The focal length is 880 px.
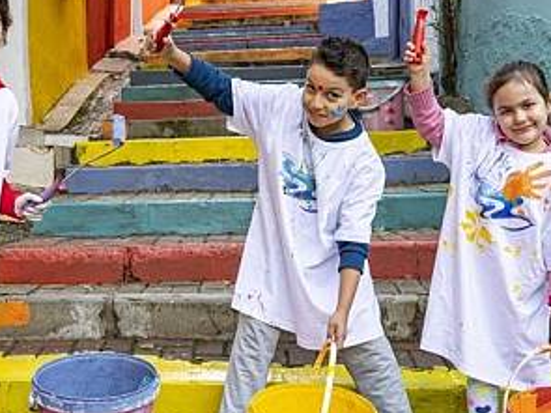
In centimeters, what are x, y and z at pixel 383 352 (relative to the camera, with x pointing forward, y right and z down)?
(303, 37, 50)

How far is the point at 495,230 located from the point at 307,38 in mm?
7935

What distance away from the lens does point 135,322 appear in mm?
3944

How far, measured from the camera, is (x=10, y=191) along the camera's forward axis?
2.92 metres

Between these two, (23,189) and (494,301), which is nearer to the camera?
(494,301)

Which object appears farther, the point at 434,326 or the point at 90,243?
the point at 90,243

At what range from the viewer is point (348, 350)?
9.92ft

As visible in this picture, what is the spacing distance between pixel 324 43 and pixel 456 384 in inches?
54.4

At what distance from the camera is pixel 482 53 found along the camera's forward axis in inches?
262

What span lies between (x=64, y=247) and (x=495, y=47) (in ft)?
11.3

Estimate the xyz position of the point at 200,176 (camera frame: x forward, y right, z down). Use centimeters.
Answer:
(553, -47, -19)

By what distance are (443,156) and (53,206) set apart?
2639 mm

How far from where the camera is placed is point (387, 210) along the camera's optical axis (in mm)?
5011

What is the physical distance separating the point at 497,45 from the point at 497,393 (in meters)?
3.66

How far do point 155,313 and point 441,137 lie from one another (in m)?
1.57

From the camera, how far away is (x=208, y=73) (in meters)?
3.04

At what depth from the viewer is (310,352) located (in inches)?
148

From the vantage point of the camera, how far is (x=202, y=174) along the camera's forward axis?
18.1ft

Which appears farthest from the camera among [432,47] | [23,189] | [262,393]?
[432,47]

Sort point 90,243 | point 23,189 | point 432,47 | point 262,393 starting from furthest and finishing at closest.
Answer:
point 432,47
point 23,189
point 90,243
point 262,393

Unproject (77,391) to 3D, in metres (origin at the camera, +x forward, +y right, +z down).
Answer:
(2.91, -0.66, 0.62)

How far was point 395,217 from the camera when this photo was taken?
16.4ft

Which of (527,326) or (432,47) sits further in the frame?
(432,47)
